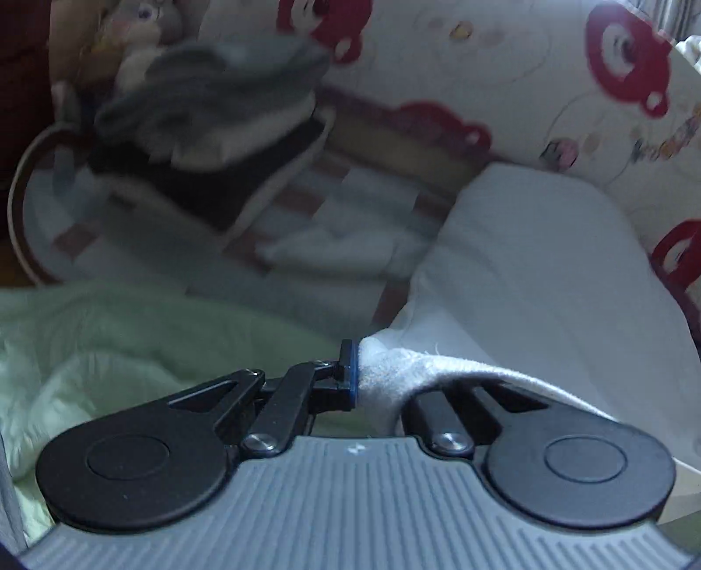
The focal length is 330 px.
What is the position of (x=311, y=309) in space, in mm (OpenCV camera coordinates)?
(-52, 38, 363)

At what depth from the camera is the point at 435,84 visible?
0.508m

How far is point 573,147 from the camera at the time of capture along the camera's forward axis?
488mm

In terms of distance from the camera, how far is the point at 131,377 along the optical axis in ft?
0.675

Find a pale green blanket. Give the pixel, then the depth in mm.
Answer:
[109, 333], 237 mm

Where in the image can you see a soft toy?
(145, 26)

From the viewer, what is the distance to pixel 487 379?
88 mm

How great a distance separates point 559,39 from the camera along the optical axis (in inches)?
14.96

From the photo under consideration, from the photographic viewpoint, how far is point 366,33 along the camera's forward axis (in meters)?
0.479

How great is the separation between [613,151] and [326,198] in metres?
0.561

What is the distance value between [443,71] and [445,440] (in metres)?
0.598

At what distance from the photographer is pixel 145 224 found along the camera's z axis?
1.251 ft

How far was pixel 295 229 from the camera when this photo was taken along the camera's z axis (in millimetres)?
451

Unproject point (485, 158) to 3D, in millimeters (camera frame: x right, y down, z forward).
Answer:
(244, -223, 565)

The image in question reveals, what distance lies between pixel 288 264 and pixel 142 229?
216 mm

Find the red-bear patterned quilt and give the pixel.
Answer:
[525,65]

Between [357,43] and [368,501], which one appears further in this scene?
[357,43]

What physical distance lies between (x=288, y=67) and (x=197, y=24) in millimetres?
389

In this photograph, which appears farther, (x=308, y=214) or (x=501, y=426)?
(x=308, y=214)

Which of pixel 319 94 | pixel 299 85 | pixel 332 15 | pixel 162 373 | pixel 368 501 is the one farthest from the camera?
pixel 319 94
